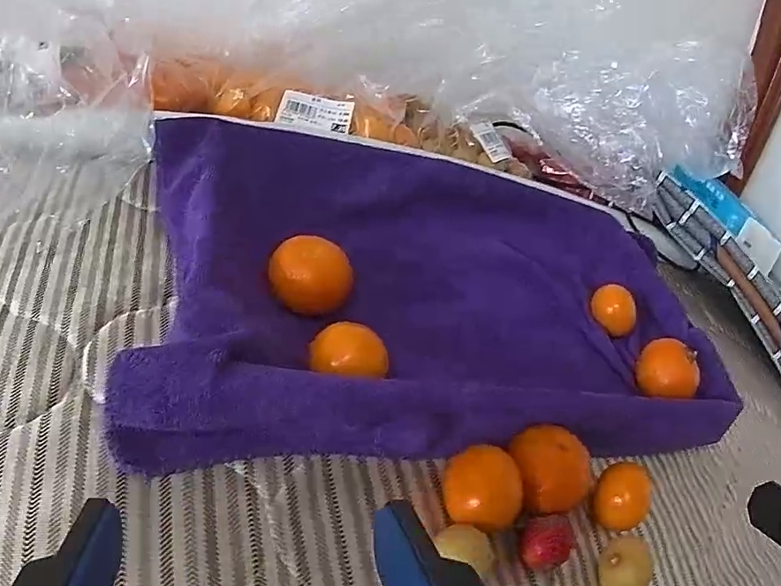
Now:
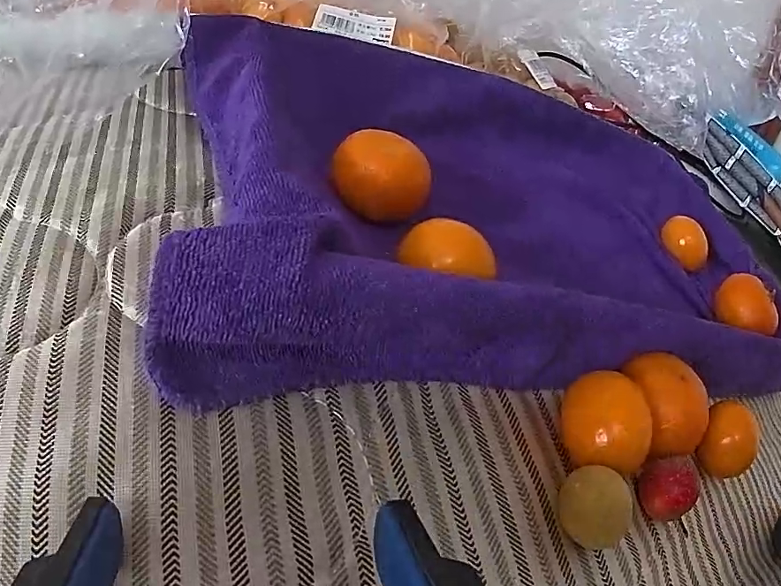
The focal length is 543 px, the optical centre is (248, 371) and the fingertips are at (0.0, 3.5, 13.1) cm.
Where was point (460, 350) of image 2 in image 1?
[357, 431]
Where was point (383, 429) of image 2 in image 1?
[287, 491]
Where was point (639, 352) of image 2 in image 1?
[530, 424]
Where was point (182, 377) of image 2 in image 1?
[133, 452]
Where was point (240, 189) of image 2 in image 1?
[185, 298]
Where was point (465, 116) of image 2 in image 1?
[405, 202]
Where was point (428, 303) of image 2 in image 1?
[325, 398]
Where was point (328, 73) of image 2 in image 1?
[278, 173]
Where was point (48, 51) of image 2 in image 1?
[38, 156]
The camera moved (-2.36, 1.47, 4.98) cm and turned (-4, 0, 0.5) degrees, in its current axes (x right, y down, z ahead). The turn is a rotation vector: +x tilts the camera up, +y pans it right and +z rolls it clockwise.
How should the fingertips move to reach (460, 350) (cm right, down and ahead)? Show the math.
Same point in image 1: (357, 431)
Lens distortion: too large to triangulate
Depth by eye ≈ 15.1 cm
Right of the camera ≈ 6.2 cm
Down from the camera ≈ -0.6 cm
Offset = (right, down, depth) - fingertips = (6.2, -0.6, 15.1) - (0.0, 3.5, 13.1) = (6.2, -4.1, 2.0) cm
Would the fingertips close on that exact spot? no
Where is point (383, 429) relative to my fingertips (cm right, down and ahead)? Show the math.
Same point in image 1: (287, 491)
Lens distortion: small
Corrected for the turn = (287, 491) rotated by (4, 0, -0.5) degrees = (287, 451)
Shift in x = 287 - 383 = -96 px
Pixels from centre = 287 - 248 = 39 px
Depth = (focal length × move right - pixels from centre × move ahead) / shift = (543 × (-2.36) - 39 × 4.98) / (-96) = (-1281.48 - 194.22) / (-96) = -1475.7 / (-96) = 15.4 cm
Right of the camera = (x - centre x) × depth / focal length = (383 - 248) × 15.4 / 543 = 3.8 cm
Down from the camera = (y - centre y) × depth / focal length = (429 - 371) × 15.4 / 543 = 1.6 cm
Offset = (right, down, depth) - fingertips = (3.8, 1.6, 15.4) - (0.0, 3.5, 13.1) = (3.8, -1.9, 2.3) cm
Would the fingertips close on that exact spot? no
